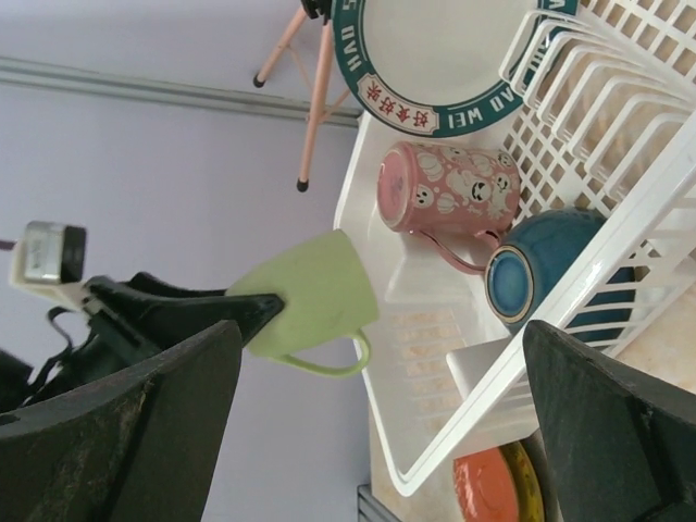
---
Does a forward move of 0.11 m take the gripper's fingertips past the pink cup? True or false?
false
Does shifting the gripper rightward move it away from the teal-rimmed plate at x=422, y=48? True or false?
false
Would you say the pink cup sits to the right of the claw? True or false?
true
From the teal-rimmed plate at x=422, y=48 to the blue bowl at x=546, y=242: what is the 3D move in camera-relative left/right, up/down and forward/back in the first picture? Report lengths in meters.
0.090 m to the right, 0.158 m down, 0.031 m back
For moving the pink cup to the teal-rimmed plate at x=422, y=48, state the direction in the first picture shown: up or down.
up
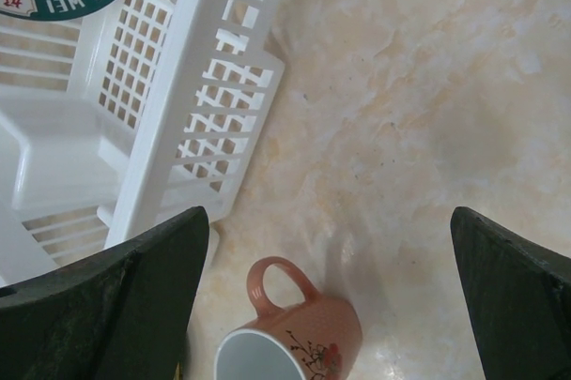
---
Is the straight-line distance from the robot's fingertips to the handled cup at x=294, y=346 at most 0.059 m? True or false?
false
